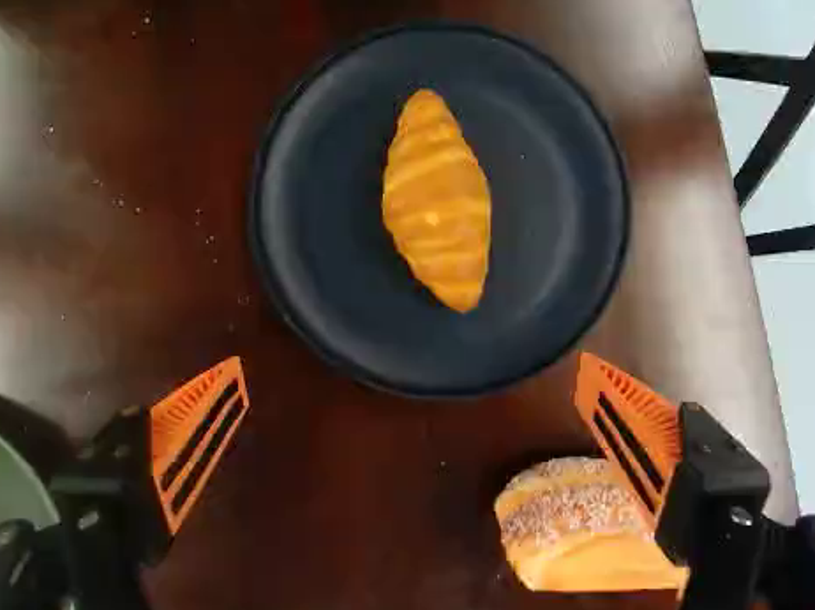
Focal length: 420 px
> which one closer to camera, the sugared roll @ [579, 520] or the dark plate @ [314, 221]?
the sugared roll
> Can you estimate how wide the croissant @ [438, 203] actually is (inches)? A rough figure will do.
about 3in
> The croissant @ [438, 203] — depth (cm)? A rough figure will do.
about 25cm
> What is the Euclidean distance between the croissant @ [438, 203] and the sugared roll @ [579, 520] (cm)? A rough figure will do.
about 20cm
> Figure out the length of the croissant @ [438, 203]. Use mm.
about 132mm
